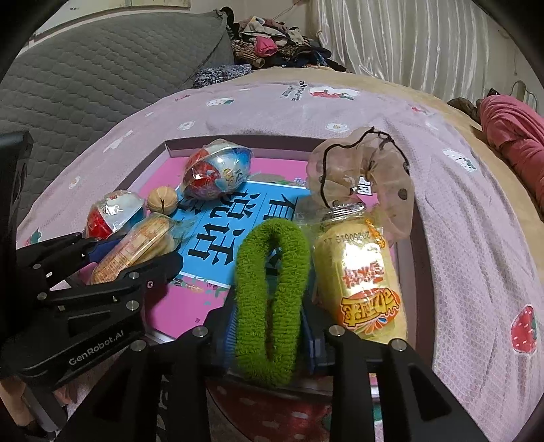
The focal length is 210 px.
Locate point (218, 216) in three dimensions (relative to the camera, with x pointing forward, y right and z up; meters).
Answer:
(0.184, -0.046, 0.020)

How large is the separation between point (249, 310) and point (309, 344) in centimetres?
3.4

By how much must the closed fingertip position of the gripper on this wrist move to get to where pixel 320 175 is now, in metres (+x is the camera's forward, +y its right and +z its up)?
(0.006, 0.033, 0.078)

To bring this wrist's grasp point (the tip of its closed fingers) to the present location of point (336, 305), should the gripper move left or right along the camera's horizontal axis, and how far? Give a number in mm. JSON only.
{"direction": "right", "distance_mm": 31}

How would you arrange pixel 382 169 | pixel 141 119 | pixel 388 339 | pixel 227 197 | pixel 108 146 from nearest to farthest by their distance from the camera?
1. pixel 388 339
2. pixel 382 169
3. pixel 227 197
4. pixel 108 146
5. pixel 141 119

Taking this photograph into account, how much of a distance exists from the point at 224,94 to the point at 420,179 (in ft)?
1.745

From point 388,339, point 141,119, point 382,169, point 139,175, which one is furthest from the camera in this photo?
point 141,119

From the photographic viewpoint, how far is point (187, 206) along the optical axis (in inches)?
7.86

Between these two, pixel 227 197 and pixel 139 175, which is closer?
pixel 227 197

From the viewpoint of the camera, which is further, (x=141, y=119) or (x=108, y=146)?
(x=141, y=119)

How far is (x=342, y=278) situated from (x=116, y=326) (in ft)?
0.357

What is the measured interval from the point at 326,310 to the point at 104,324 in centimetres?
10.9

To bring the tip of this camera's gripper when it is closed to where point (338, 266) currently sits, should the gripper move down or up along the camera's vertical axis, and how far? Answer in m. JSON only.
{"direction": "up", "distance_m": 0.022}

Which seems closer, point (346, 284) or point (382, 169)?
point (346, 284)

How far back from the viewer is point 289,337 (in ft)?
0.283

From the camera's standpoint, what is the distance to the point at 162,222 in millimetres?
141

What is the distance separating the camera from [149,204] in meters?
0.178

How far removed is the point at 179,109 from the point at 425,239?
574mm

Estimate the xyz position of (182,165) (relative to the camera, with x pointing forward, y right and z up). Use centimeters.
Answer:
(25.0, -11.7, 9.6)

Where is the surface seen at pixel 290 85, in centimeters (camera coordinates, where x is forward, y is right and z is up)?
(50.9, 6.1, 46.4)

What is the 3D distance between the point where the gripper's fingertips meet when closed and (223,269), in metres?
0.043

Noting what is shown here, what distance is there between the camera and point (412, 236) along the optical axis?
13.6cm

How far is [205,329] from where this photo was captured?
77 millimetres

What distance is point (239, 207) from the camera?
0.618 feet

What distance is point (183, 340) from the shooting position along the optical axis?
0.228ft

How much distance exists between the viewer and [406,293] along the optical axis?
119mm

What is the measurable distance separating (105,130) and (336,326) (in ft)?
2.731
